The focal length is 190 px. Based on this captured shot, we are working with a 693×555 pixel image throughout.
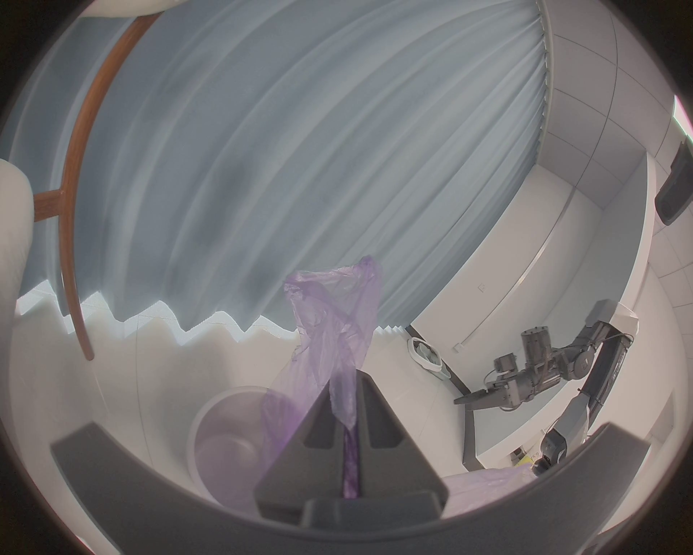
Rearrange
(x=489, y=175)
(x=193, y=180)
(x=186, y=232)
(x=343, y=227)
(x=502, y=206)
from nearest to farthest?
(x=193, y=180)
(x=186, y=232)
(x=343, y=227)
(x=489, y=175)
(x=502, y=206)

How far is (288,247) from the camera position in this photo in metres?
0.535

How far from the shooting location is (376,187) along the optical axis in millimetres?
607

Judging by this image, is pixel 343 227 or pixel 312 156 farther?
pixel 343 227

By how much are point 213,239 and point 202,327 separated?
355 mm

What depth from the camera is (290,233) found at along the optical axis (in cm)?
52.8

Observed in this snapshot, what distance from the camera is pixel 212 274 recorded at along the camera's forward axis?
0.396 m

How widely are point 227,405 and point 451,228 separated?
130.8 centimetres

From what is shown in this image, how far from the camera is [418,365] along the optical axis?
4.957 ft

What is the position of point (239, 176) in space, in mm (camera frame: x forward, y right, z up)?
(336, -227, 219)

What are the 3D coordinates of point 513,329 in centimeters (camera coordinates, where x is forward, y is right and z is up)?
(148.0, 173.1, -52.2)

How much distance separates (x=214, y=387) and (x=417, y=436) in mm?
939

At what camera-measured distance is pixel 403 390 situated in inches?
40.68

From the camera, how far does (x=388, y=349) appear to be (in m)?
1.373

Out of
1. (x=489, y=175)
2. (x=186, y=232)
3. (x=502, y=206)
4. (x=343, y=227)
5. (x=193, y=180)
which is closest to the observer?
(x=193, y=180)

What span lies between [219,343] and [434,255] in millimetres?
1240

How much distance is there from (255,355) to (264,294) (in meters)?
0.239

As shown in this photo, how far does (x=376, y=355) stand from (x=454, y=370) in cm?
118.3

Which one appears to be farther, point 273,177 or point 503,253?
point 503,253

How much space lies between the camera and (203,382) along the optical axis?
0.399 meters

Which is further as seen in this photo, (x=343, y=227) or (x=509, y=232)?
(x=509, y=232)

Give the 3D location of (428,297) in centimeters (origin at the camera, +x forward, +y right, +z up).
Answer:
(177.4, 83.0, -19.3)

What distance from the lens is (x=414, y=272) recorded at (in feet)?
3.765
